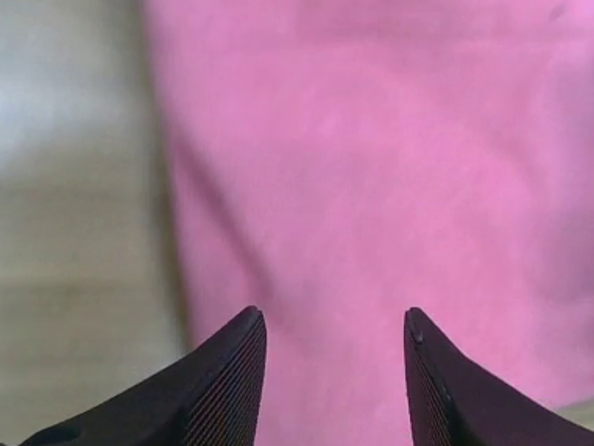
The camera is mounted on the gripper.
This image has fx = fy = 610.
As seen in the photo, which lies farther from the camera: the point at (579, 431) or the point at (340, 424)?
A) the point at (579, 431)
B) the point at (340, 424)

B

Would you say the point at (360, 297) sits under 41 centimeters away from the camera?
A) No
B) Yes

B

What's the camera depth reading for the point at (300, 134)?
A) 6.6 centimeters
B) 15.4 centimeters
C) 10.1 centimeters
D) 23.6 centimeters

D

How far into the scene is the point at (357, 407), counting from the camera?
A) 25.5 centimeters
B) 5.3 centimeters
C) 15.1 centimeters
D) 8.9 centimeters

A

